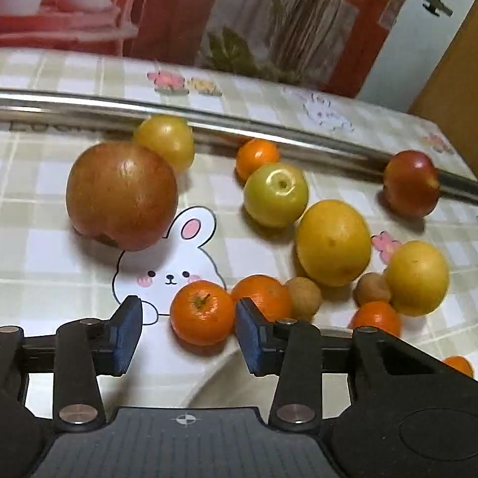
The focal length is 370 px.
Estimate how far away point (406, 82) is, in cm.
97.8
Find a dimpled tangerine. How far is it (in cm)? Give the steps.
Location: (202, 312)
Opposite edges: (197, 347), (207, 281)
Span in pixels = √((207 − 197)² + (347 − 281)²) = 67 px
True span ≈ 3.6 cm
Depth = focal length × true span / span in pixels = 370 × 3.6 / 67 = 19.9 cm
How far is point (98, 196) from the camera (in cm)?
19.0
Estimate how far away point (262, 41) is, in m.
0.60
